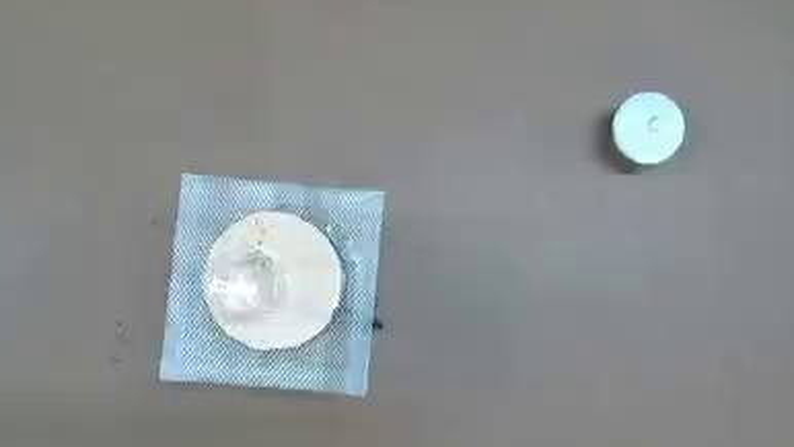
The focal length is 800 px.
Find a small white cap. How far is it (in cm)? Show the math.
Position in the image: (651, 120)
Endpoints: (647, 93), (647, 165)
Size in the image = 165 − 93 = 72 px
Physical size ≈ 5.2 cm
Distance from the camera = focal length × physical size / size in the image = 800 × 5.2 / 72 = 57.8 cm
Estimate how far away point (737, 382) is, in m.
0.62
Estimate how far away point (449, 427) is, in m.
0.62
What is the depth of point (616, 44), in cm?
61.5
